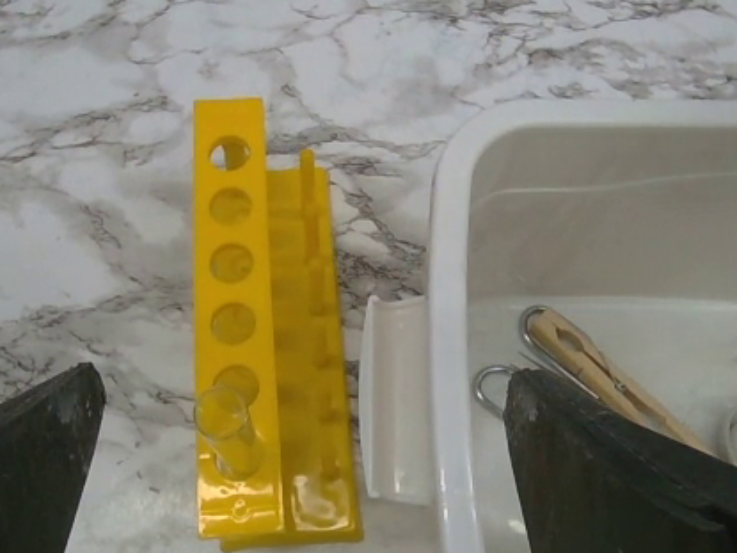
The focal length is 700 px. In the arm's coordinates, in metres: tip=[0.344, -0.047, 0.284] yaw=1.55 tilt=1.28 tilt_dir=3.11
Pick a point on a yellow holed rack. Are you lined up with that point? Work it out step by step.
Yellow holed rack: pixel (277, 486)
Where the gripper would land if it went straight down: (309, 514)
Error right in the image: about -0.014 m
Error up in the image: about 0.004 m
Image right, in the arm's axes = (cos(yaw), sin(yaw)) = (cos(1.55), sin(1.55)) = (0.021, 1.000)
Image up, in the arm's axes = (-sin(yaw), cos(yaw)) = (-1.000, 0.021)
Move = error right * image right + error up * image up = -0.014 * (0.021, 1.000) + 0.004 * (-1.000, 0.021) = (-0.004, -0.014) m
Goal = tip + move = (0.344, -0.047) + (-0.004, -0.014) = (0.340, -0.061) m
Length of the move = sqrt((-0.004)^2 + (-0.014)^2) = 0.015 m
Lined up (within 0.02 m)? 0.015 < 0.02, so yes
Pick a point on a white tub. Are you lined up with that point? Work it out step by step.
White tub: pixel (711, 237)
Where the gripper would land if it went straight down: (309, 514)
Error right in the image: about 0.211 m
Error up in the image: about 0.131 m
Image right, in the arm's axes = (cos(yaw), sin(yaw)) = (cos(1.55), sin(1.55)) = (0.021, 1.000)
Image up, in the arm's axes = (-sin(yaw), cos(yaw)) = (-1.000, 0.021)
Move = error right * image right + error up * image up = 0.211 * (0.021, 1.000) + 0.131 * (-1.000, 0.021) = (-0.127, 0.214) m
Goal = tip + move = (0.344, -0.047) + (-0.127, 0.214) = (0.217, 0.167) m
Length of the move = sqrt((-0.127)^2 + 0.214^2) = 0.249 m
Lined up (within 0.02 m)? 0.249 >= 0.02, so no
